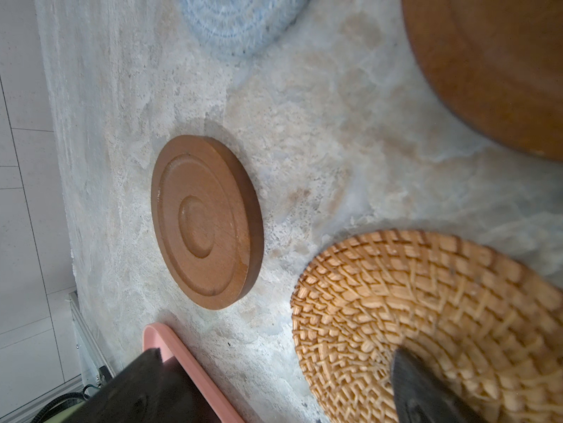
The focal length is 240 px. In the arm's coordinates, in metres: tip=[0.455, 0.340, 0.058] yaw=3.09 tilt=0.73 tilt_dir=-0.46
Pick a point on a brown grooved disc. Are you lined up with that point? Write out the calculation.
Brown grooved disc: at (427, 291)
Spot straight below the gripper: (308, 325)
Gap right in the image ~ 0.046 m
Gap up in the image ~ 0.030 m
Image right, in the arm's axes = (cos(yaw), sin(yaw)) = (cos(3.09), sin(3.09)) = (-0.999, 0.052)
Image up, in the arm's axes = (-sin(yaw), cos(yaw)) = (-0.052, -0.999)
Move = gap right * image right + gap up * image up = 0.046 * (-0.999, 0.052) + 0.030 * (-0.052, -0.999) = (-0.048, -0.028) m
Goal = tip + move = (0.455, 0.340) + (-0.048, -0.028) = (0.407, 0.312) m
Distance to move = sqrt((-0.048)**2 + (-0.028)**2) = 0.056 m
Lined up (within 0.02 m)? 0.056 >= 0.02, so no
